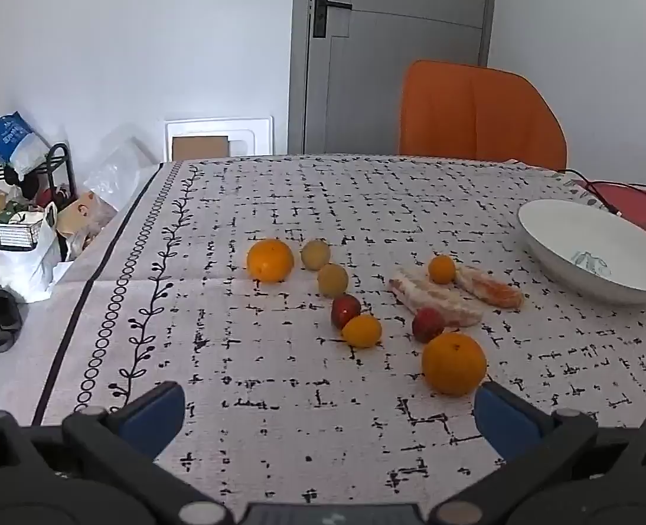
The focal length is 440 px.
Tell me the distance from the camera to the point at column 140, row 343. Tell me briefly.
11.7 in, roughly.

Identify whichever of the point at column 567, row 184 and the point at column 348, row 319 lies farther from the camera. Tell me briefly.
The point at column 567, row 184 sits farther back.

Would you say the point at column 93, row 280 is behind the point at column 235, row 104, depth-wise, from the camera's view?
No.

Please report the distance between the lens and the point at column 92, row 152. Tell me briefly.
68.2 in, roughly.

